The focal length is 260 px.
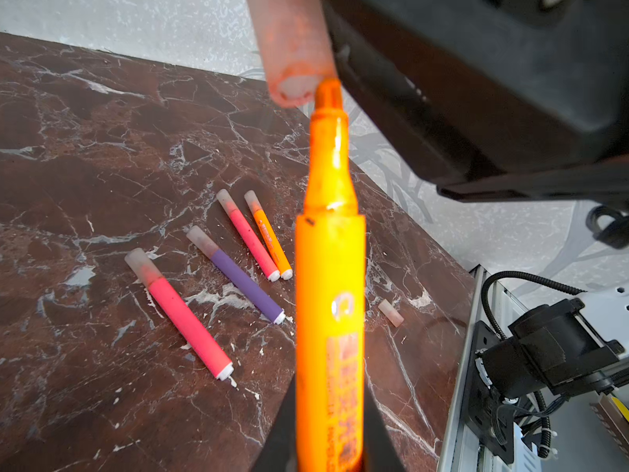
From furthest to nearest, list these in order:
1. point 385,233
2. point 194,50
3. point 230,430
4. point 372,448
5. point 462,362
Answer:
point 194,50
point 385,233
point 462,362
point 230,430
point 372,448

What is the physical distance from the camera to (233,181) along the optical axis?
39.4 cm

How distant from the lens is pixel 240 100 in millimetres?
573

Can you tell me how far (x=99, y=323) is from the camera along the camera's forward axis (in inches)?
8.37

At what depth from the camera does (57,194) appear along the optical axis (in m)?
0.262

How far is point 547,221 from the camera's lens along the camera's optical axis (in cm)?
53.2

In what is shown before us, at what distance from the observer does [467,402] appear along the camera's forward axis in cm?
31.9

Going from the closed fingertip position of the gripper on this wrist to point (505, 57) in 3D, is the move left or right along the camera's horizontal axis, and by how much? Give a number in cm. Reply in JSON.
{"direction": "right", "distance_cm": 2.7}

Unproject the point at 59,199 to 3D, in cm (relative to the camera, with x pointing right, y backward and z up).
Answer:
(-23.5, -26.0, 3.2)

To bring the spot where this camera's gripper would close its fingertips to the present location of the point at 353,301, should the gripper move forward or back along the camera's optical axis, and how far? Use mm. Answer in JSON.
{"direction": "back", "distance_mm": 40}

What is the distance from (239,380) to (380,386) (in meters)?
0.153

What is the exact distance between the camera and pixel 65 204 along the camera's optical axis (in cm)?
26.0

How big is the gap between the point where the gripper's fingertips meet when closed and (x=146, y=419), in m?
0.167

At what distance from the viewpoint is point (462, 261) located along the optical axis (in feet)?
2.133

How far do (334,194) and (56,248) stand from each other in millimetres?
282

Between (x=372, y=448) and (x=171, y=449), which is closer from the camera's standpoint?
(x=372, y=448)

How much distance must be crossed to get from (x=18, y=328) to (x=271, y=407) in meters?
0.184

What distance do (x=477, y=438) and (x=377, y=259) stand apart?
9.74 inches

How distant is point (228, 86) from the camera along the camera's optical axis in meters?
0.588

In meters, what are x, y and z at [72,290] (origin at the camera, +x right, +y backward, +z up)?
(-0.188, -0.219, -0.039)

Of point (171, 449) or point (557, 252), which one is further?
point (557, 252)

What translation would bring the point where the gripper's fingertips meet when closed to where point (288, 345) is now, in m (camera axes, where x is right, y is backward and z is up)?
(-0.030, -0.175, -0.053)

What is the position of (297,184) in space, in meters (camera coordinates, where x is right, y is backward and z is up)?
(-0.029, -0.469, 0.085)

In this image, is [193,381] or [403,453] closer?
[193,381]

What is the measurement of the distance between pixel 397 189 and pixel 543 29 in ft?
2.236

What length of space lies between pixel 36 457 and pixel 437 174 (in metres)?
0.249

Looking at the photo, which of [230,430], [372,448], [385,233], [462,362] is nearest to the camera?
[372,448]
